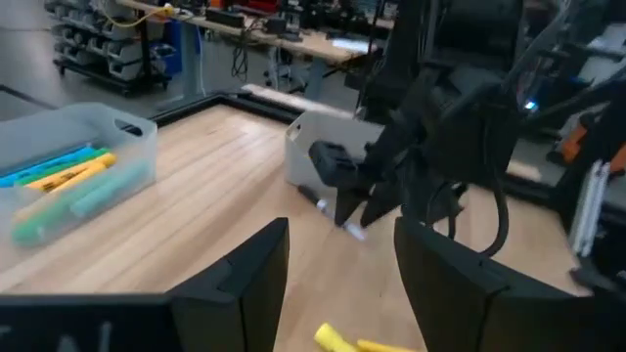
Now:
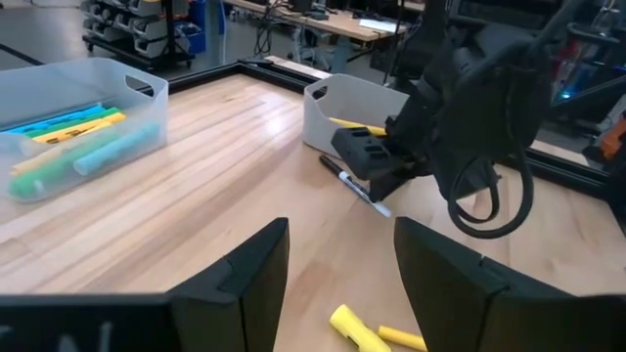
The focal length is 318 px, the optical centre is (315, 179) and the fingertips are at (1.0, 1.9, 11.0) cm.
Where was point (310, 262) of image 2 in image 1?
[294, 285]
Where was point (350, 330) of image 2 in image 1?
[332, 344]
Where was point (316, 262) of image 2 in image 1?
[300, 285]
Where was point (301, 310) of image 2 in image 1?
[288, 332]
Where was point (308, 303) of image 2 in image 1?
[294, 324]
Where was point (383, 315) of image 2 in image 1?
[361, 330]
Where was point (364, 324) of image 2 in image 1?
[344, 339]
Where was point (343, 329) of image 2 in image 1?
[326, 344]
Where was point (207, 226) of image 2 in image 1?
[199, 259]
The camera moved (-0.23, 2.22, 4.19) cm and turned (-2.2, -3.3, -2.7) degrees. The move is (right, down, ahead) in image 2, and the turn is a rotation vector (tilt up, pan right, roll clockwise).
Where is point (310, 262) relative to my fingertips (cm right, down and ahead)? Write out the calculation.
Same point in image 1: (294, 285)
Lens distortion: small
With the camera's turn undone = (294, 285) rotated by (2.2, 3.3, 2.7) degrees = (308, 271)
Shift in y = 271 - 262 = 9 px, too small to triangulate
Estimated depth ≈ 30.9 cm
Right of the camera = (x - centre x) × depth / focal length = (310 - 315) × 30.9 / 318 = -0.5 cm
Down from the camera = (y - centre y) × depth / focal length = (262 - 179) × 30.9 / 318 = 8.1 cm
Offset = (right, down, depth) - fingertips = (-0.5, 8.1, 30.9) - (1.0, 1.9, 11.0) = (-1.5, 6.2, 19.9) cm
Between the fingers? no
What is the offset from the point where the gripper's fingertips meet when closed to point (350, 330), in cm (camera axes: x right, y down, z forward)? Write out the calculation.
Same point in image 1: (332, 344)
Lens distortion: small
With the camera's turn undone = (332, 344) rotated by (2.2, 3.3, 2.7) degrees = (343, 330)
Shift in x = 343 - 350 = -7 px, too small to triangulate
Estimated depth ≈ 24.4 cm
Right of the camera = (x - centre x) × depth / focal length = (350 - 315) × 24.4 / 318 = 2.7 cm
Down from the camera = (y - centre y) × depth / focal length = (330 - 179) × 24.4 / 318 = 11.6 cm
Offset = (right, down, depth) - fingertips = (2.7, 11.6, 24.4) - (1.0, 1.9, 11.0) = (1.7, 9.7, 13.4) cm
Between the fingers? no
